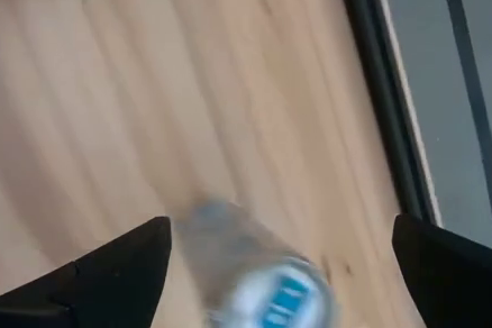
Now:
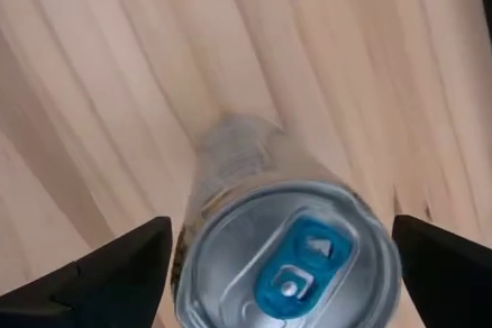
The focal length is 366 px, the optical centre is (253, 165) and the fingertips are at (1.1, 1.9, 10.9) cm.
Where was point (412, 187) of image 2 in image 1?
[336, 246]
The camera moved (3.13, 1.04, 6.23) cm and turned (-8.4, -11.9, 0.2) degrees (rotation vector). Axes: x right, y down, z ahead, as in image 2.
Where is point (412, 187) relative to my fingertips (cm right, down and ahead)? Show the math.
Same point in image 1: (336, 246)
Lens distortion: small
With the camera's turn undone = (336, 246) rotated by (8.4, 11.9, -0.2) degrees = (419, 194)
Shift in x = 419 − 412 = 7 px, too small to triangulate
Depth ≈ 23.1 cm
Right of the camera = (x − centre x) × depth / focal length = (412 − 253) × 23.1 / 366 = 10.0 cm
Down from the camera = (y − centre y) × depth / focal length = (187 − 165) × 23.1 / 366 = 1.4 cm
Offset = (right, down, depth) − fingertips = (10.0, 1.4, 23.1) − (1.1, 1.9, 10.9) = (8.9, -0.5, 12.2) cm
Is that point where the fingertips would close? no
